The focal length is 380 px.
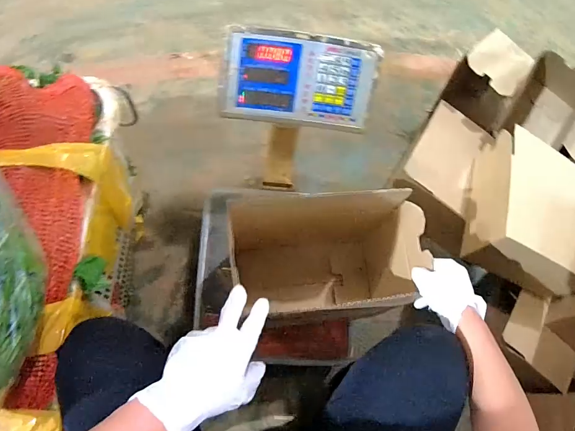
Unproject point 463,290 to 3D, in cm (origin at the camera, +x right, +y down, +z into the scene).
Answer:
(21.8, 9.0, 42.7)

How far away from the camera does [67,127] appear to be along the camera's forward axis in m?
0.419

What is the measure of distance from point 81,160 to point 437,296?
0.478m

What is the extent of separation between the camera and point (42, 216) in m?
0.367

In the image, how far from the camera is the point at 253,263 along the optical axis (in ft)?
2.234

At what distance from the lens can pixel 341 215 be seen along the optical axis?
60.7 centimetres

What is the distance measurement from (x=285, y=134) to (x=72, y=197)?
0.447 m

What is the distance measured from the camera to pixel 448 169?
2.437 feet

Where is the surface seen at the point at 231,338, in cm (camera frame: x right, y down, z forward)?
(-5.5, 12.1, 35.9)

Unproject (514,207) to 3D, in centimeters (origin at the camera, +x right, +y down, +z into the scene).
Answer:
(38.8, -1.7, 56.5)

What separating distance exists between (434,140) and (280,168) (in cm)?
33.8

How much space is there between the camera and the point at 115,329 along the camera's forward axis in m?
0.351

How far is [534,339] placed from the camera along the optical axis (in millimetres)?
643

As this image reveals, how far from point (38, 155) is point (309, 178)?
0.571 metres

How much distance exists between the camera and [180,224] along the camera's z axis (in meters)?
0.794

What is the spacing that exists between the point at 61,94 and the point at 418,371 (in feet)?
1.958

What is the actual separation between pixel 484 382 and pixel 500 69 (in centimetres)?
70.5

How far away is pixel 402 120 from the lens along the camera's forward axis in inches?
36.84
